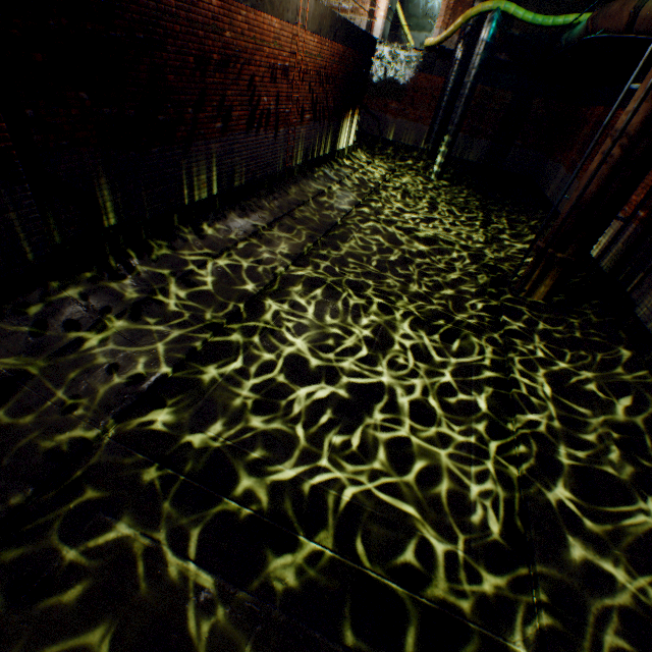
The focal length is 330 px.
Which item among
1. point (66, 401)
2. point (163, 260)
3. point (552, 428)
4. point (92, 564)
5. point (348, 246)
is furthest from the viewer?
point (348, 246)

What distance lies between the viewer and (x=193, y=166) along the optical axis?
22.9 ft

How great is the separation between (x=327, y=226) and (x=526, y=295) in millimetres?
5766

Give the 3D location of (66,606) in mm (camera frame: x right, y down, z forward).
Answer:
(-2231, 2415, 2805)

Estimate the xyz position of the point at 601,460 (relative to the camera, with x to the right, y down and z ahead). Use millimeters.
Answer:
(3850, 1886, 4555)

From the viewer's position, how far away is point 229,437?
4.21 m

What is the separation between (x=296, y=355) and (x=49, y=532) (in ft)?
12.1

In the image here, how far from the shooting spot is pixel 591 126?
13188 mm

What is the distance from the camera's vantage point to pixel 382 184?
15.4 meters

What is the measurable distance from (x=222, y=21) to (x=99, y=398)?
7.24 m

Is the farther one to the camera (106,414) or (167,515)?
(106,414)

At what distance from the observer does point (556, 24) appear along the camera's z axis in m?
15.1

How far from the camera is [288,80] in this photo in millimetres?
9258

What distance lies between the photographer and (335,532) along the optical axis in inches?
138

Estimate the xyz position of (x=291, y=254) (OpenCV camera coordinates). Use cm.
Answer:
(-84, -178, 806)

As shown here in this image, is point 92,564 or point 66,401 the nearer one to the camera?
point 92,564

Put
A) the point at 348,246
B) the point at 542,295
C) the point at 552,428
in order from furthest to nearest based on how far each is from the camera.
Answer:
the point at 348,246 > the point at 542,295 > the point at 552,428

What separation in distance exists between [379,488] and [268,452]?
57.9 inches

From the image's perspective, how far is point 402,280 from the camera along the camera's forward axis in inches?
340

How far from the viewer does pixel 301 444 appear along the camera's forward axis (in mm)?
4391

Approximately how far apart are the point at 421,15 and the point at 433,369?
108ft

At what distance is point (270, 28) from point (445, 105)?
1407 centimetres

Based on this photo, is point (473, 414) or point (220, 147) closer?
point (473, 414)
